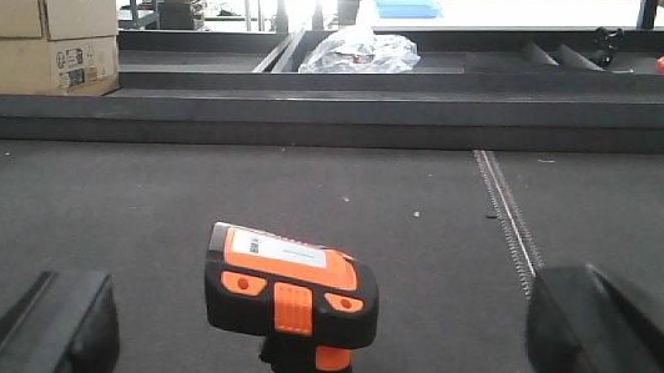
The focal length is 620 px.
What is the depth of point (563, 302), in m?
0.099
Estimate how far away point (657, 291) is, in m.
0.596
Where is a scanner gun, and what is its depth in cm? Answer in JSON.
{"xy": [290, 313], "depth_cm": 33.0}
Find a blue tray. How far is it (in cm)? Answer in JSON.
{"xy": [407, 8], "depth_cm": 225.5}
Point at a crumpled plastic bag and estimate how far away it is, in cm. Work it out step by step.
Location: (356, 51)
Edge pixels: (315, 49), (416, 49)
Size in the image = 416 - 315 = 101 px
Actual size ≈ 27.2 cm
Distance from the camera = focal length × actual size / size in the image = 620 × 27.2 / 101 = 167.0 cm
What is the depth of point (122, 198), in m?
0.808
